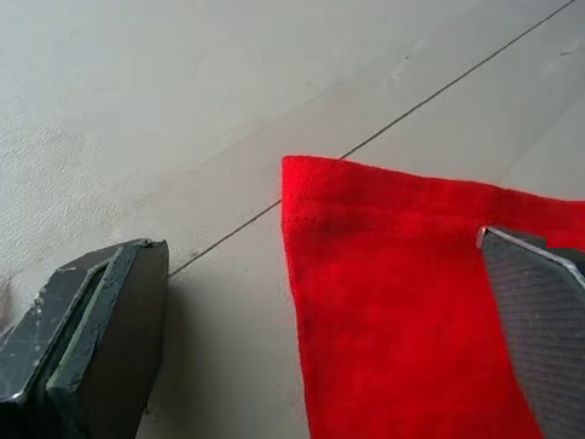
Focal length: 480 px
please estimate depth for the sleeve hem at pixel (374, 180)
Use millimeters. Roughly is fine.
Estimated at 116 mm.
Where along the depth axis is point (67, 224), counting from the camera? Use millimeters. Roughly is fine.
102 mm from the camera.
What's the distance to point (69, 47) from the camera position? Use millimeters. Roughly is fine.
Around 131 mm.
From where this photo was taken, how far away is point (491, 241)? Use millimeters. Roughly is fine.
Close to 96 mm.
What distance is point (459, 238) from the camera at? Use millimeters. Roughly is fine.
Its depth is about 118 mm.
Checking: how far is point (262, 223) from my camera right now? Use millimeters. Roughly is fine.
It's about 117 mm away.
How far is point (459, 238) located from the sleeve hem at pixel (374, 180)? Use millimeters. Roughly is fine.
That's roughly 26 mm.
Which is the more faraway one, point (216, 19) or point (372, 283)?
Point (216, 19) is the farther one.
